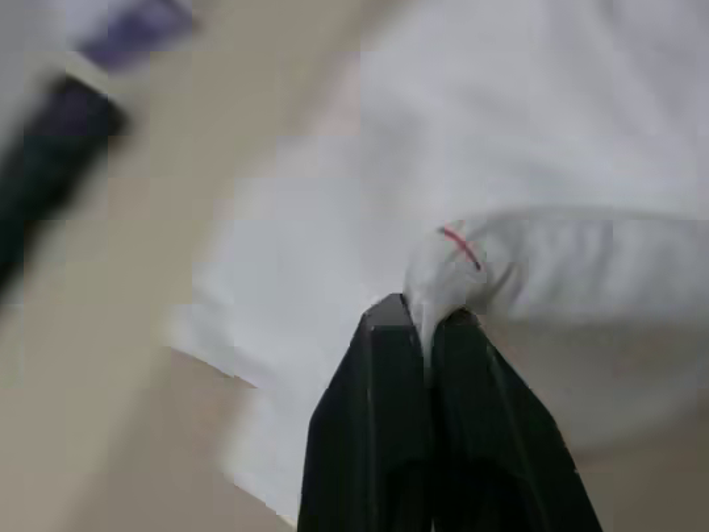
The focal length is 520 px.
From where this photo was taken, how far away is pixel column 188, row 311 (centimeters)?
25.2 cm.

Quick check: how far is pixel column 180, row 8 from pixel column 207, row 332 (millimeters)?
305 mm.

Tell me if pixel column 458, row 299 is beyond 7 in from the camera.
No.

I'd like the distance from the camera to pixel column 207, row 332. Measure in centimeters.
24.0 cm.

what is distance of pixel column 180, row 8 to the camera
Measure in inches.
16.5 in.

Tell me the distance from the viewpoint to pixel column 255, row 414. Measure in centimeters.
21.3 cm.

